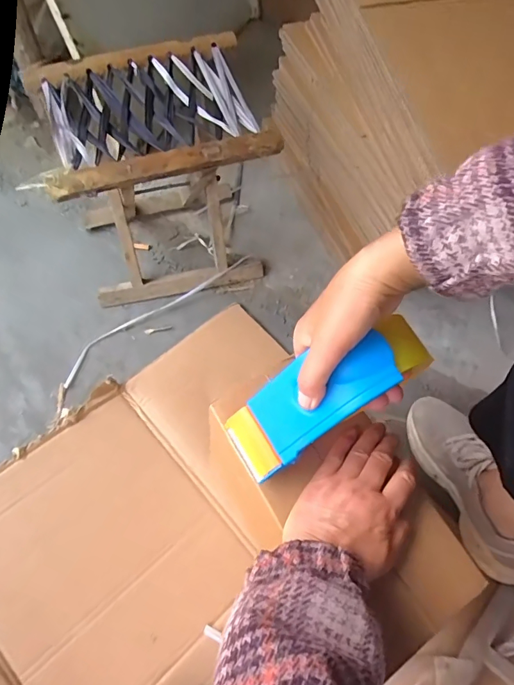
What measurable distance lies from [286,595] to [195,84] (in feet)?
1.900

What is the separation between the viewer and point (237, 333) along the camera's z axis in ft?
2.314

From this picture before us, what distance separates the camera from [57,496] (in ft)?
1.842

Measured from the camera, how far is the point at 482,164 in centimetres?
24.8

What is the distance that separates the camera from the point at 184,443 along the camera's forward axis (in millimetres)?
623

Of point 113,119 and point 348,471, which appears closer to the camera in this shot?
point 348,471

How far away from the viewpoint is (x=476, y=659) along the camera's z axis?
516 mm

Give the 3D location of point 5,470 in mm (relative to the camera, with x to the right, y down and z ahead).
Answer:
(-330, 169, 570)

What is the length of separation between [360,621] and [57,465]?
0.454m

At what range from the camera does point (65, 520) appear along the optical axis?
54.9 cm

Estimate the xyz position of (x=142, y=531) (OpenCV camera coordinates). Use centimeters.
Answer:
(-14.8, 24.4, 56.1)

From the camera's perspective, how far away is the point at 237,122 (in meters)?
0.534

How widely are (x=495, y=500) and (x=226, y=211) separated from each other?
64.3cm

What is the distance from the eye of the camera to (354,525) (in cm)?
34.1

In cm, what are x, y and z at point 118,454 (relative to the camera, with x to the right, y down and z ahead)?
(-19.2, 15.6, 60.3)

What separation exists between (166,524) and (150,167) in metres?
0.448

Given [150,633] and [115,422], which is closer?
[150,633]

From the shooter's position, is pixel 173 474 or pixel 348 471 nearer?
pixel 348 471

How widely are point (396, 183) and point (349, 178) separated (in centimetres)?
12.5

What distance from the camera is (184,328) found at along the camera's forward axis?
2.366 feet

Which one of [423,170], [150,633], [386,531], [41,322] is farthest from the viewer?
[41,322]

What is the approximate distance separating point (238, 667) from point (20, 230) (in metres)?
0.769

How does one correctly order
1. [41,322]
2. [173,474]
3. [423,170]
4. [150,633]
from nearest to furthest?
[423,170], [150,633], [173,474], [41,322]
